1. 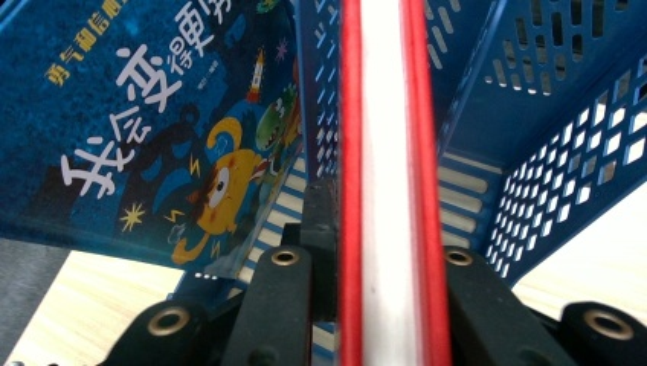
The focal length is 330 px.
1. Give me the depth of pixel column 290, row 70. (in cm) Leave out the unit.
31.6
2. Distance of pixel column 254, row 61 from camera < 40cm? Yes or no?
Yes.
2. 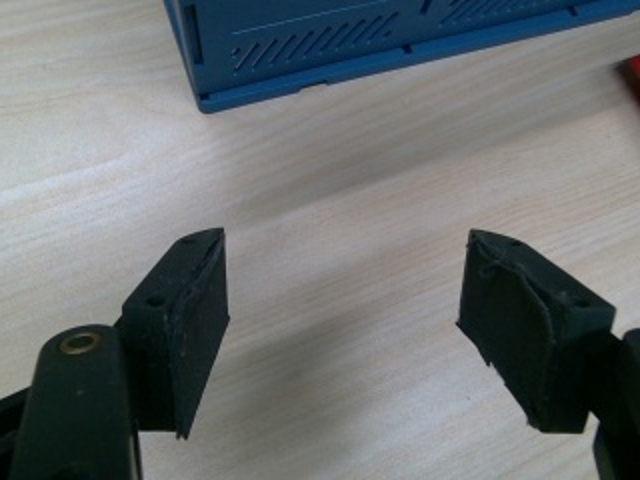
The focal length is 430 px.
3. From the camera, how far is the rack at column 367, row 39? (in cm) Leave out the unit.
15.9
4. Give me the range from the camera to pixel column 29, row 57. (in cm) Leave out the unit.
15.5
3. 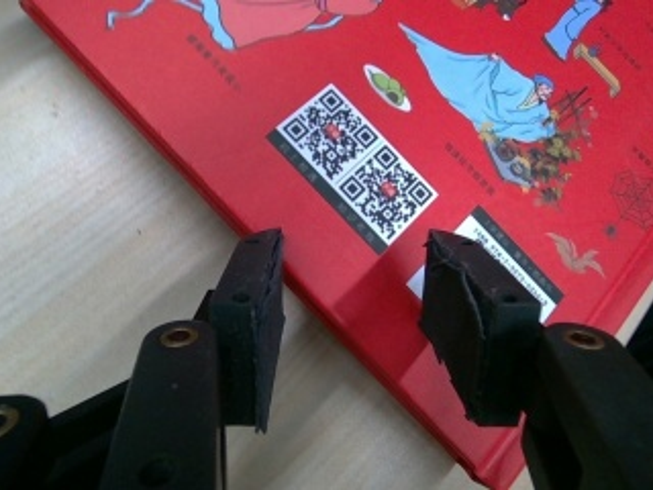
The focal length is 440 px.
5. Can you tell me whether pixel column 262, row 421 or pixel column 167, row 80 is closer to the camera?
pixel column 262, row 421
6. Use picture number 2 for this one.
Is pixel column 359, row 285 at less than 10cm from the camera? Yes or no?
No.
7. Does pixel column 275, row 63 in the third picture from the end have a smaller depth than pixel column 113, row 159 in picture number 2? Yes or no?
No.
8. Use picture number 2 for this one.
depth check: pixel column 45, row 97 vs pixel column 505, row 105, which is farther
pixel column 505, row 105
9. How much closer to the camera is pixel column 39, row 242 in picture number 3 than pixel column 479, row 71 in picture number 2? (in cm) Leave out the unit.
7.0
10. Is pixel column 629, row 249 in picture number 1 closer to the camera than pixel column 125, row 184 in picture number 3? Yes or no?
No.
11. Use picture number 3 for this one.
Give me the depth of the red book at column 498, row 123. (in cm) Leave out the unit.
11.6
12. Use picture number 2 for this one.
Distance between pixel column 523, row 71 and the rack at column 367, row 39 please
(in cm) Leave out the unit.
7.4
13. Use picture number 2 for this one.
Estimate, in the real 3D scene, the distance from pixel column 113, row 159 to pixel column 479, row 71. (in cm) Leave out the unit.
14.9
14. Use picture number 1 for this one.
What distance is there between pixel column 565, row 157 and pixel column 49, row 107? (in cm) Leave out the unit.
29.6
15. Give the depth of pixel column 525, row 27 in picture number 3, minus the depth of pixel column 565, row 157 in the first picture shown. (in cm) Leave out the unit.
-10.0
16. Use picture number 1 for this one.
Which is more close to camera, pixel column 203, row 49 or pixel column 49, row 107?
pixel column 49, row 107
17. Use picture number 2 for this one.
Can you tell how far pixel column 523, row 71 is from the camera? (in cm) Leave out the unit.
18.6
